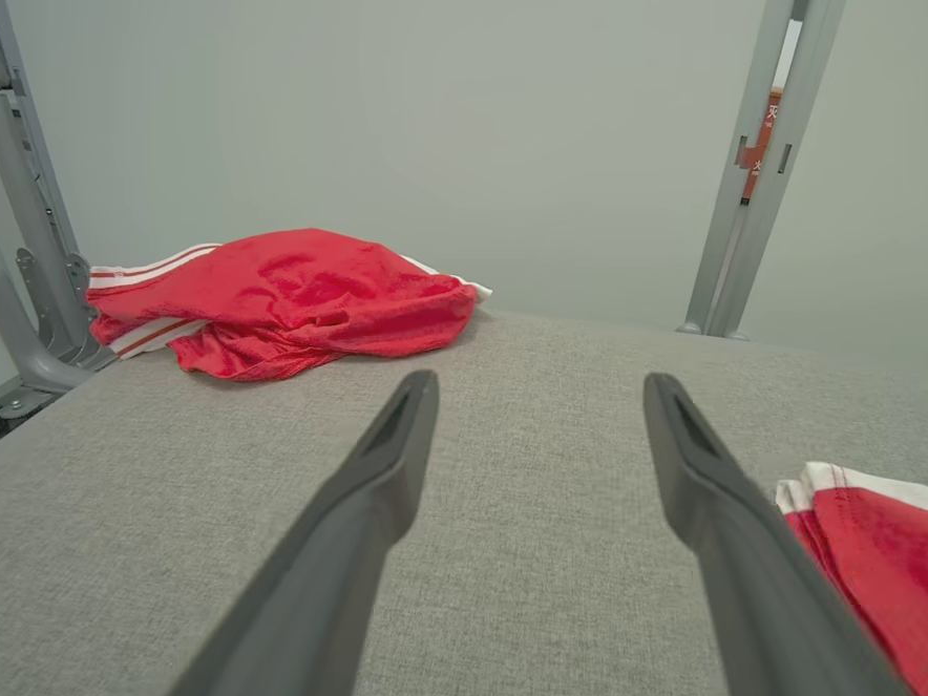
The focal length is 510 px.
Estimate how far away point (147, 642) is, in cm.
18.8
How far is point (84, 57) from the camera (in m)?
0.657
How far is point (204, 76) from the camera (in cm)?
65.7
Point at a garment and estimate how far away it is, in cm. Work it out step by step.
Pixel: (270, 302)
Edges: (96, 336), (448, 276)
Apparent size = √((448 − 96)² + (336 − 276)²) = 357 px
Real size ≈ 26.1 cm
Depth = focal length × real size ÷ apparent size = 510 × 26.1 ÷ 357 = 37.3 cm
